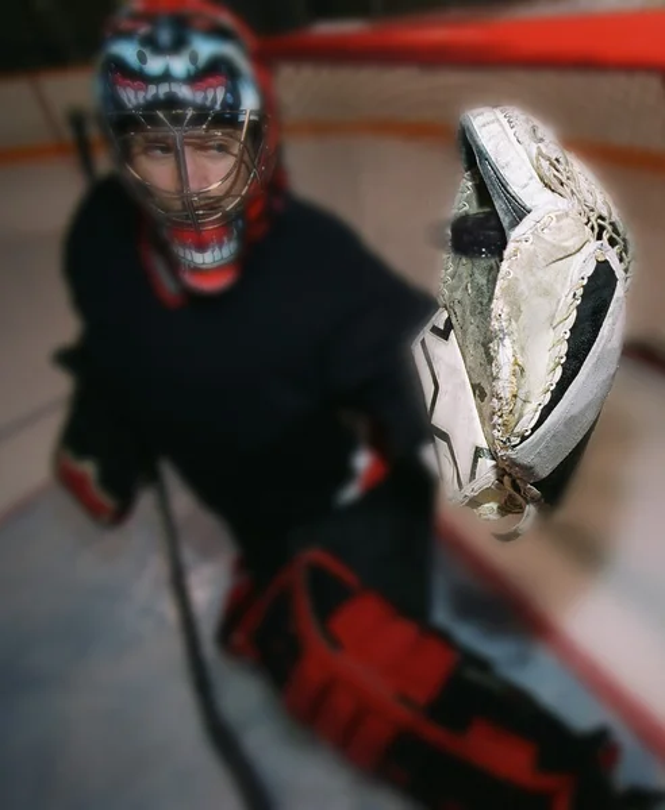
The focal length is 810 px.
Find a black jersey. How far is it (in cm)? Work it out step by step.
Position in the image: (252, 358)
Endpoints: (68, 282), (427, 428)
Span in the image = sqrt((427 - 68)^2 + (428 - 282)^2) = 388 px
Physical span: about 58.3 cm
Distance from the camera = focal length * physical span / span in the image = 810 * 58.3 / 388 = 121.7 cm
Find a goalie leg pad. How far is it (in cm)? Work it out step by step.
Position in the image: (408, 697)
Endpoints: (235, 594), (608, 807)
Span in the image = sqrt((608 - 235)^2 + (807 - 594)^2) = 430 px
Physical span: about 62.8 cm
Distance from the camera = focal length * physical span / span in the image = 810 * 62.8 / 430 = 118.3 cm
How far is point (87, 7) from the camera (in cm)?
193.3
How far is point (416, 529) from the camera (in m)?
1.42
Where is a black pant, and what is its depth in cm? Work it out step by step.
Position in the image: (365, 540)
Endpoints: (241, 547), (433, 536)
Span in the image = sqrt((433 - 241)^2 + (547 - 536)^2) = 192 px
Physical span: about 33.1 cm
Distance from the camera = focal length * physical span / span in the image = 810 * 33.1 / 192 = 139.6 cm
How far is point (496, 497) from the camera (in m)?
0.60
